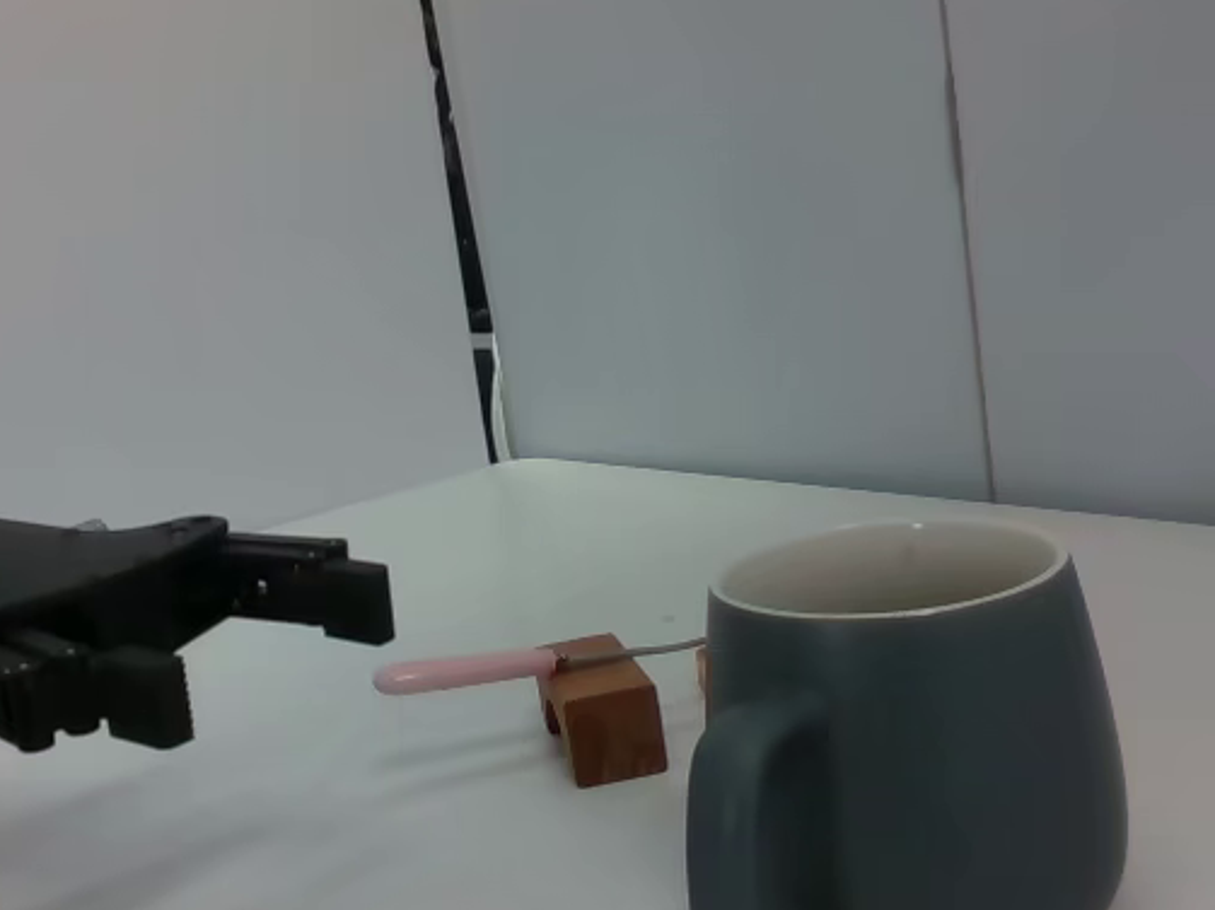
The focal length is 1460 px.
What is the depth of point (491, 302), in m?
1.041
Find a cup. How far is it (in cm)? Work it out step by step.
Location: (914, 756)
Edge pixels: (692, 757), (1119, 757)
Size in the image = 1119 - 692 = 427 px
Physical size ≈ 9.6 cm
Depth = focal length × physical size / size in the image = 1460 × 9.6 / 427 = 32.8 cm
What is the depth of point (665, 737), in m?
0.492
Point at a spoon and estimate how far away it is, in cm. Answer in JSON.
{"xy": [503, 660], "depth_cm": 47.7}
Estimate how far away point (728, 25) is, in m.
0.782
